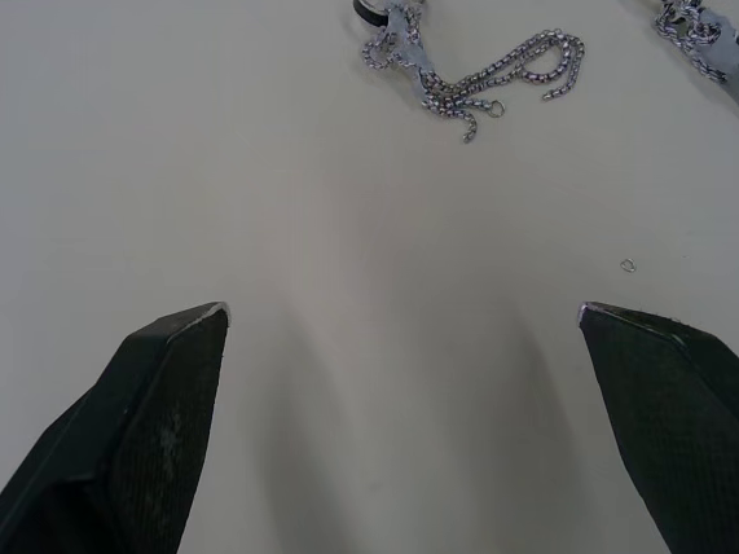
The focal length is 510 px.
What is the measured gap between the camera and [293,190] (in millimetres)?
143

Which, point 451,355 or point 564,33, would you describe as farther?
point 564,33

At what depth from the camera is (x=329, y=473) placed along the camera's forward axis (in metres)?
0.116

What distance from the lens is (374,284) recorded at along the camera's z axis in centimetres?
13.0

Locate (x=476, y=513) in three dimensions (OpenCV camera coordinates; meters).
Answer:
(0.023, 0.050, 0.109)

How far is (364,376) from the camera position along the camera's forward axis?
0.402ft

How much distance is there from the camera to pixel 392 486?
11.4cm

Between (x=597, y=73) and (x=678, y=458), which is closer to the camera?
(x=678, y=458)

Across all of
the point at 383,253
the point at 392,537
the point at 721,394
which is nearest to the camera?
the point at 721,394

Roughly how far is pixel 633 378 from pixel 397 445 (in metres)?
0.054

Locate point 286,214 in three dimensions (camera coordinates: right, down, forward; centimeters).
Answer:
(-2.3, -1.8, 14.1)

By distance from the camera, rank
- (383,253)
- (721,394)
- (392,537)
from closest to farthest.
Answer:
(721,394), (392,537), (383,253)

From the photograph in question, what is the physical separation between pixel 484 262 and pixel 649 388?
5.6 cm

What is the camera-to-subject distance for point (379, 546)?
11.0 centimetres

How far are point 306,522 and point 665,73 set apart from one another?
0.489 feet

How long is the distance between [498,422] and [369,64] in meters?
0.108

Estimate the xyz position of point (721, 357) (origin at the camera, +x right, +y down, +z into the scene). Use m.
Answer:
(0.048, 0.011, 0.070)

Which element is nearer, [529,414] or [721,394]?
[721,394]

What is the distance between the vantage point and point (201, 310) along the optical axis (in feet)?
0.307

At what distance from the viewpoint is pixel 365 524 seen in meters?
0.112

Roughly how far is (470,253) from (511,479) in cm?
5.3

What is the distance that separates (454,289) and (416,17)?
82mm

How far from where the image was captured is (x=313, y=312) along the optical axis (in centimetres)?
13.0
